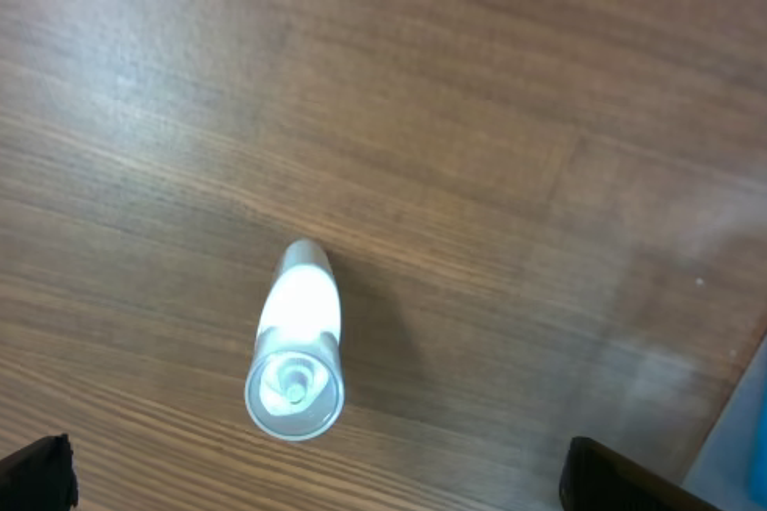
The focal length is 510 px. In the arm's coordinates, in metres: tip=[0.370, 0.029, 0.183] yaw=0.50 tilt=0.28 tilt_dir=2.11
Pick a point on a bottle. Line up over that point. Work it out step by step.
Bottle: pixel (294, 389)
Where the gripper would land: (320, 356)
Gap right in the image ≈ -0.009 m
Gap up in the image ≈ -0.010 m
Image right, in the arm's axes = (cos(yaw), sin(yaw)) = (cos(0.50), sin(0.50)) = (0.878, 0.479)
Image up, in the arm's axes = (-sin(yaw), cos(yaw)) = (-0.479, 0.878)
Move = gap right · image right + gap up · image up = -0.009 · (0.878, 0.479) + (-0.010) · (-0.479, 0.878) = (-0.003, -0.013) m
Goal = tip + move = (0.370, 0.029) + (-0.003, -0.013) = (0.367, 0.016) m
Length of the move = √((-0.003)² + (-0.013)²) = 0.013 m
Already lined up (within 0.02 m)? 0.013 < 0.02, so yes
